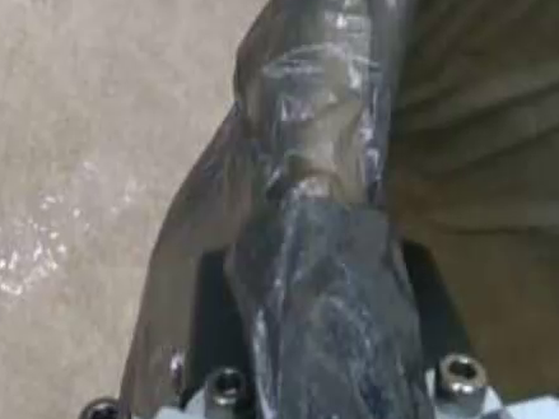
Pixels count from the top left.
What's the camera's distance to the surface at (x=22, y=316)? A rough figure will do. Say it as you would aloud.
forty-one centimetres
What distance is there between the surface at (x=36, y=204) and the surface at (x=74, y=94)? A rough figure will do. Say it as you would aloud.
nine centimetres
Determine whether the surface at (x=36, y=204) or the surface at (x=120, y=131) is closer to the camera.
the surface at (x=36, y=204)
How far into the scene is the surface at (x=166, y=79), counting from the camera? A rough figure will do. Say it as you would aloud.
fifty-seven centimetres
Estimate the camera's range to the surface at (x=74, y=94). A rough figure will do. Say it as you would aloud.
fifty centimetres
